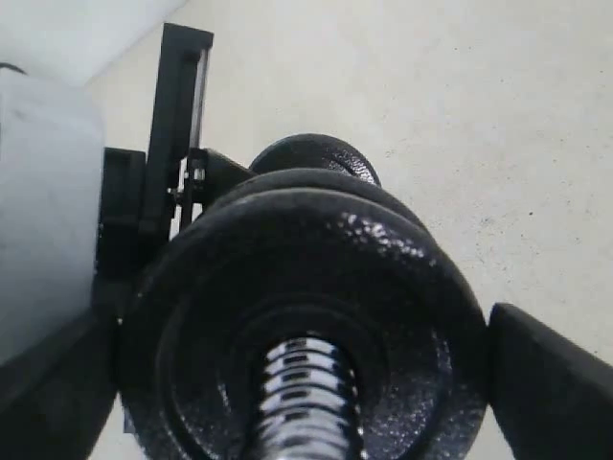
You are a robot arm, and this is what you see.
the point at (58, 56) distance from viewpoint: 653 millimetres
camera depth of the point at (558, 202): 291 millimetres
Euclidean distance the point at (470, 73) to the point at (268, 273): 347 millimetres
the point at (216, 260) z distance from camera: 97 millimetres
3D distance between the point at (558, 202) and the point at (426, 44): 210 millimetres
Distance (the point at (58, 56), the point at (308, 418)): 709 millimetres
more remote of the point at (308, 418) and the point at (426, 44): the point at (426, 44)
